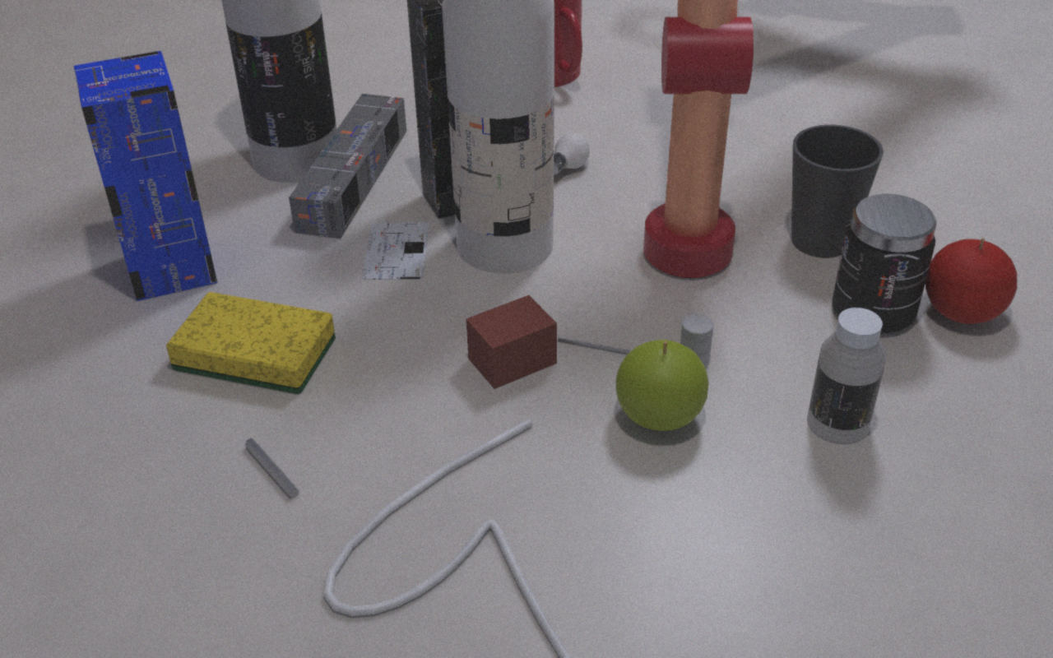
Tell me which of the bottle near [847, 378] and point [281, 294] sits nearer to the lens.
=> That's the bottle near [847, 378].
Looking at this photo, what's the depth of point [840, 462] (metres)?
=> The camera is 0.860 m from point [840, 462].
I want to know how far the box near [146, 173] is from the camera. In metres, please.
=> I'd say 0.947 m.
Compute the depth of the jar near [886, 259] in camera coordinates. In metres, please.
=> 0.917 m or so.
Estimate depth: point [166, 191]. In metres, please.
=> About 0.962 m from the camera.
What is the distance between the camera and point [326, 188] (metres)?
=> Close to 1.075 m.
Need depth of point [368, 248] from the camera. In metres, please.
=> Somewhere near 1.070 m.
